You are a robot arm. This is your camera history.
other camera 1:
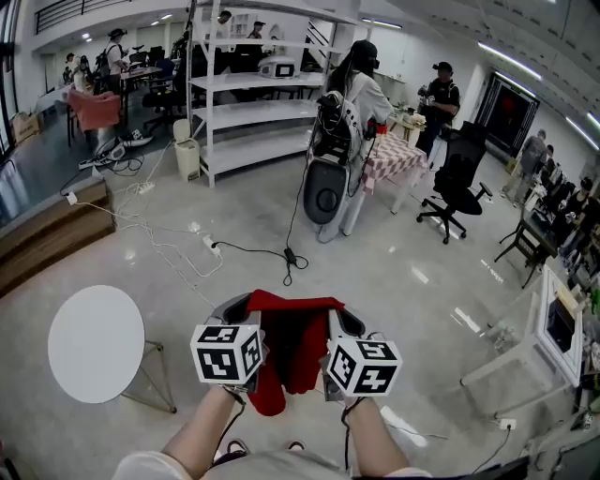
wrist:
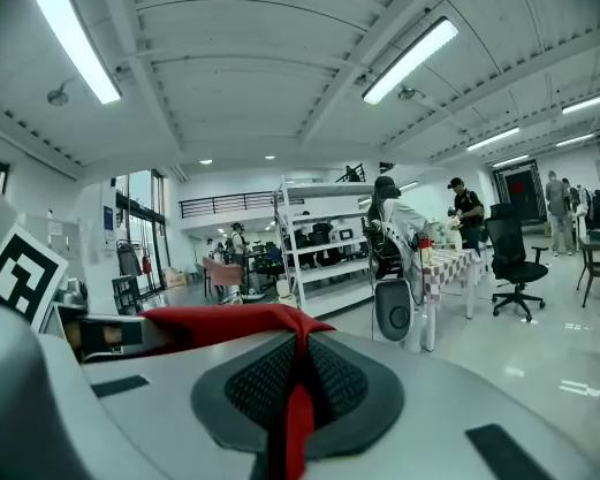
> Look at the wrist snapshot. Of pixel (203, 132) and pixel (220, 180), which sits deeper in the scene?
pixel (220, 180)
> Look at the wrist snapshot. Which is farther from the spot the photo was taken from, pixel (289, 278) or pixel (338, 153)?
pixel (338, 153)
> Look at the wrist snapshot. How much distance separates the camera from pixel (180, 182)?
18.7 feet
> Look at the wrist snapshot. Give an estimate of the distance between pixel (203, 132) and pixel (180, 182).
16.1 feet
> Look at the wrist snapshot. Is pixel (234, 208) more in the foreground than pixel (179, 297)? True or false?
false
